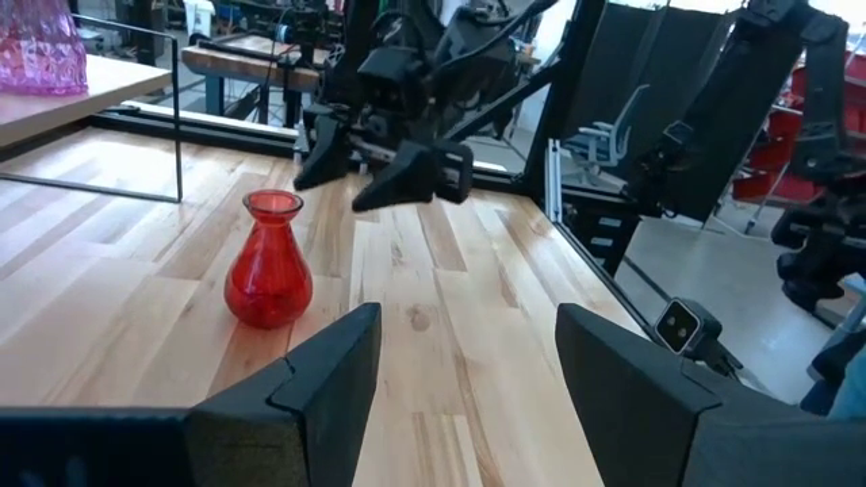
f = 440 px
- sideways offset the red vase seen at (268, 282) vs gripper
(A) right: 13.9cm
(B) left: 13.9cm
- (B) left: 13.9cm
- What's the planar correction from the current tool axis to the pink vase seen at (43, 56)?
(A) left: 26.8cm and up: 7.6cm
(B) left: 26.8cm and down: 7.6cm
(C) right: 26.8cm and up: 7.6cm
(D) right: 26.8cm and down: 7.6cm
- (A) left: 26.8cm and up: 7.6cm
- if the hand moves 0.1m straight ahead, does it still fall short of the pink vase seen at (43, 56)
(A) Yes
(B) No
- (A) Yes
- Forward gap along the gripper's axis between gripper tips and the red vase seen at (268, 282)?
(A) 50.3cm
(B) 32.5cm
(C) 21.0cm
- (C) 21.0cm
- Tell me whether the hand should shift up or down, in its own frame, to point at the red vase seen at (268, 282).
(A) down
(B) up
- (A) down
